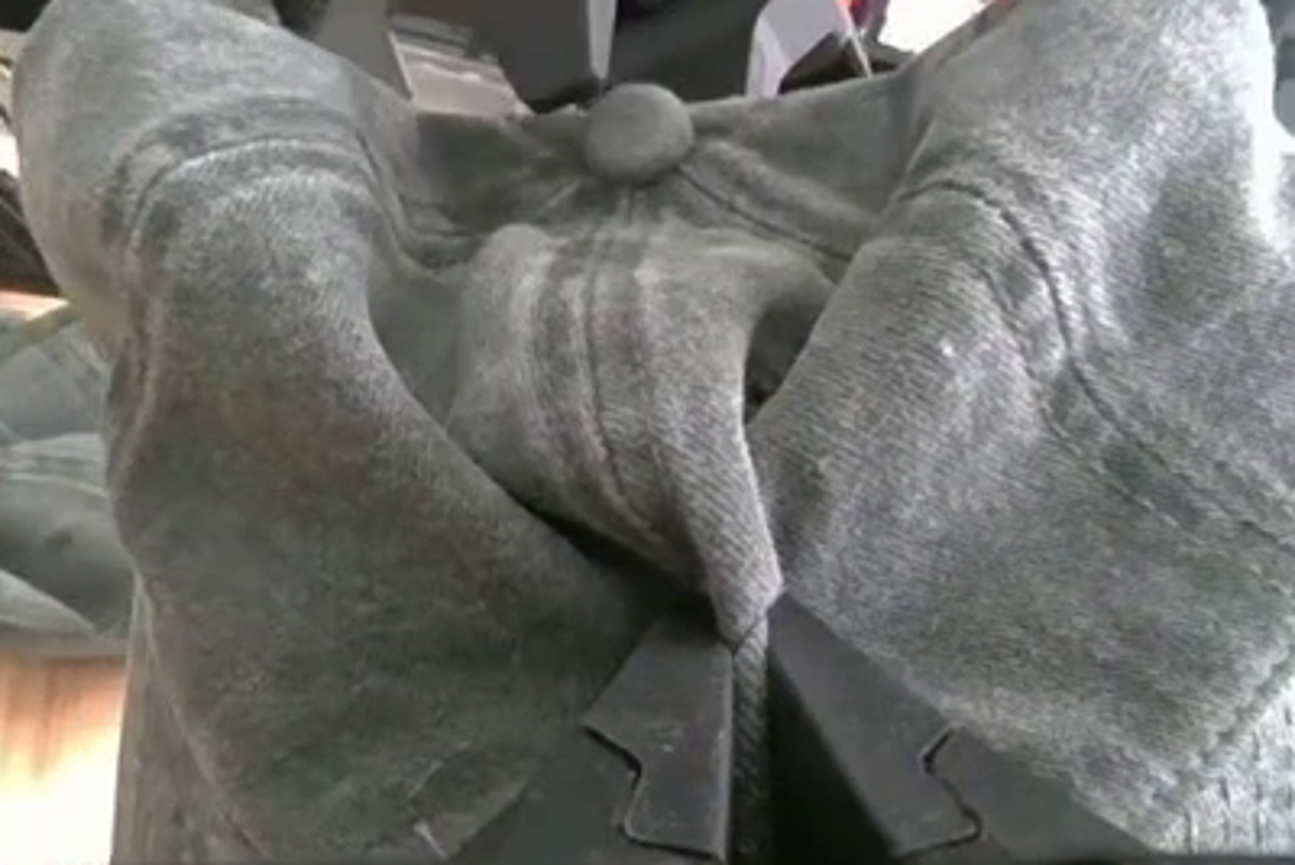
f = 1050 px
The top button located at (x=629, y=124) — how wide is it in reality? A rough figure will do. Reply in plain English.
I'd estimate 14 mm.
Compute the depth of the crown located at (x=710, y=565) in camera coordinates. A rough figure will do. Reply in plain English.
The camera is 97 mm from the crown located at (x=710, y=565).
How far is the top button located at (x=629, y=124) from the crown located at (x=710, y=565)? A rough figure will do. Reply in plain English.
roughly 67 mm
